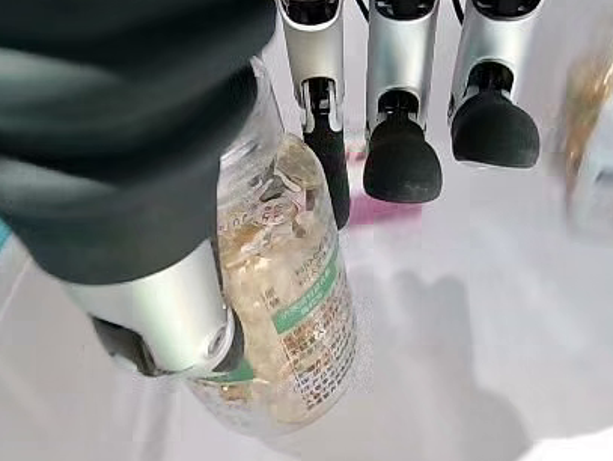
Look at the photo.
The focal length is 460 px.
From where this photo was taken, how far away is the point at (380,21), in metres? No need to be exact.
approx. 0.11 metres
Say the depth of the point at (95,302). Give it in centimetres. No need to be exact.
approx. 7 centimetres
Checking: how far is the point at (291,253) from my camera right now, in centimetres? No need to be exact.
approx. 11 centimetres
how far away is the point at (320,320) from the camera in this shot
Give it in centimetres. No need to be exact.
approx. 12 centimetres
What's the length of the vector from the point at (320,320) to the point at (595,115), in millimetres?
approx. 221 millimetres
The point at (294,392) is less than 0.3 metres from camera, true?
yes
